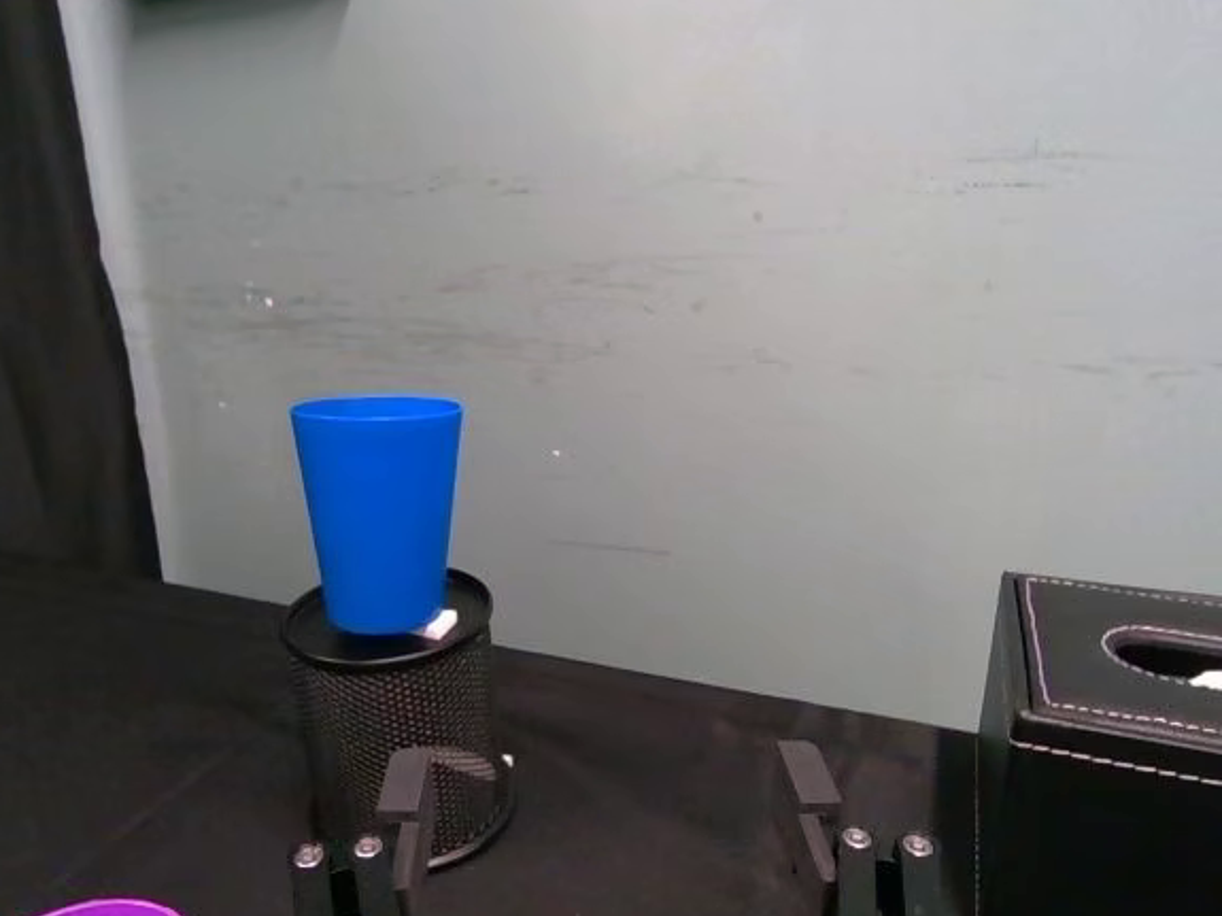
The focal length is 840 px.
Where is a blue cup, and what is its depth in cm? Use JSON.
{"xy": [379, 455], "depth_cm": 27.1}
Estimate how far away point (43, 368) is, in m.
0.876
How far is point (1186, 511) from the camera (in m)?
0.606
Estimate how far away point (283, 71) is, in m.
0.790
